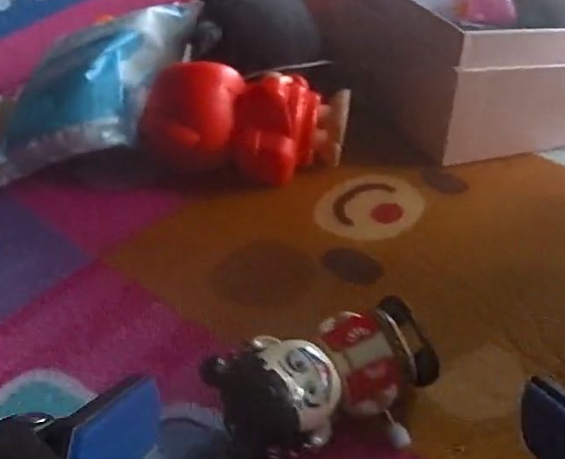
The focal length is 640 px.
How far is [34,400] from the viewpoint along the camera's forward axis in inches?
7.53

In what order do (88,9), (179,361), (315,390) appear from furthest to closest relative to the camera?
(88,9)
(179,361)
(315,390)

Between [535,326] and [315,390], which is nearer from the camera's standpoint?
[315,390]

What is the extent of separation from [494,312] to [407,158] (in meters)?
0.108

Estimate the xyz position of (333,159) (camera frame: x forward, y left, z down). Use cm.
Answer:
(29.4, -2.3, -3.2)

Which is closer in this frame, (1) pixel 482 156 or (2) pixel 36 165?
(2) pixel 36 165

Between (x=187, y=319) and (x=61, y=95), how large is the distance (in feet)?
0.406

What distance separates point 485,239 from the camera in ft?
0.856

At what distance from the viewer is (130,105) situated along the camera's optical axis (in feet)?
0.909

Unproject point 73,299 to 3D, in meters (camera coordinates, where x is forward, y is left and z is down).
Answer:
(0.232, 0.078, 0.026)

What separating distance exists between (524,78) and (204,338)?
191mm

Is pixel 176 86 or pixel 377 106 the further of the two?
pixel 377 106

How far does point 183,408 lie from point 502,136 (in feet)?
0.672

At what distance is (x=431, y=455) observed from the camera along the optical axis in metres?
0.176

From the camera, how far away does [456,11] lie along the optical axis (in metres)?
0.446

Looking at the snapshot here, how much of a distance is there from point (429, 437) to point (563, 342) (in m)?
0.067

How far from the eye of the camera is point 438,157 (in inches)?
11.91

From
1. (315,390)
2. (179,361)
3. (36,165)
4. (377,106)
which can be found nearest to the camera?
(315,390)

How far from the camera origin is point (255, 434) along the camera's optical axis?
148 millimetres

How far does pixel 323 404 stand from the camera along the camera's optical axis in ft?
0.475

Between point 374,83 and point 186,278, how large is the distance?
17.3cm

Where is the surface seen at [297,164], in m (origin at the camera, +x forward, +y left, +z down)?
(0.293, -0.007, -0.029)

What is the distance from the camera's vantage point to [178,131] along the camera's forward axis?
0.273m
